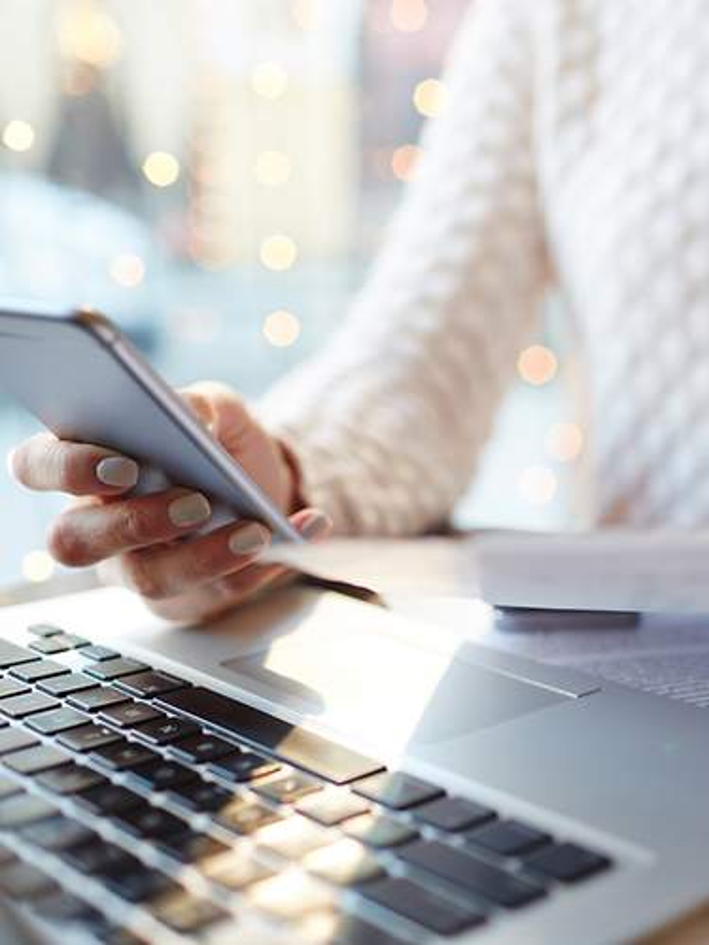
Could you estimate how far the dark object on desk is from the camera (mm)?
890
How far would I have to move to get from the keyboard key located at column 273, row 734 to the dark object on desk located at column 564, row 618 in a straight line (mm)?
215
